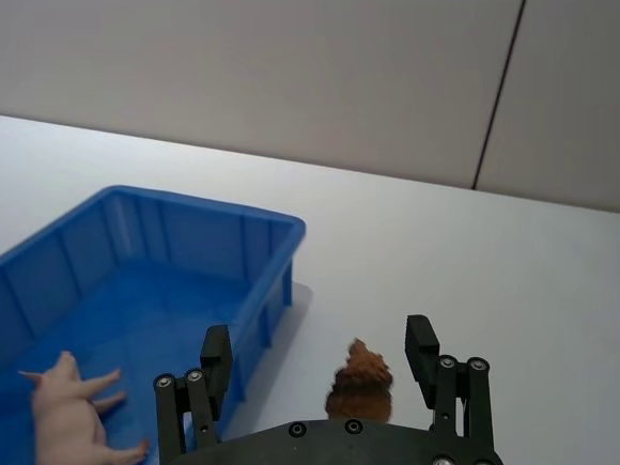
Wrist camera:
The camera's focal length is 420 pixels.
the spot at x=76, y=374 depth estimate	25cm
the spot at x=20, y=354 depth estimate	29cm
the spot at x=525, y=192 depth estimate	52cm
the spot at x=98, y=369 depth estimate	29cm
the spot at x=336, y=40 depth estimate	49cm
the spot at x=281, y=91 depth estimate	54cm
